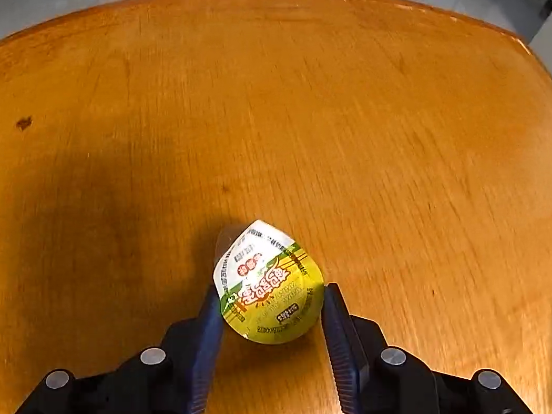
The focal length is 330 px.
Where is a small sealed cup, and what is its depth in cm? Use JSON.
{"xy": [268, 283], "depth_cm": 10.9}
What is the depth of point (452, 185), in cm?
15.8
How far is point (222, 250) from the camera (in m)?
0.129
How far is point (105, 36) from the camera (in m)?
0.177
